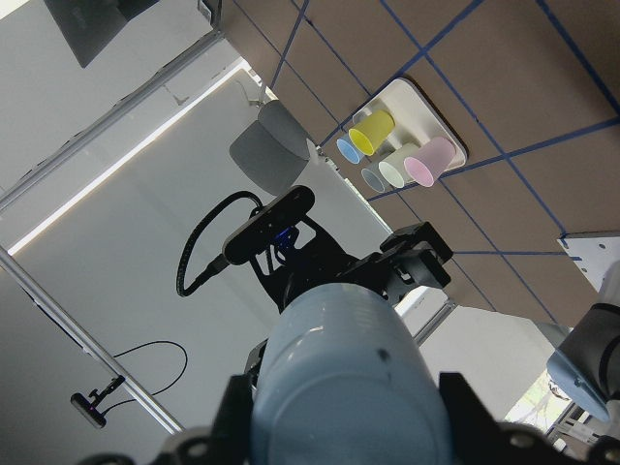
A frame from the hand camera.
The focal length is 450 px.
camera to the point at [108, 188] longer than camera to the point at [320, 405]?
Yes
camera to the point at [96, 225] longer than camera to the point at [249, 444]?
Yes
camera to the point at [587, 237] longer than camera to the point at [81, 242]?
No
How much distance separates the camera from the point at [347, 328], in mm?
158
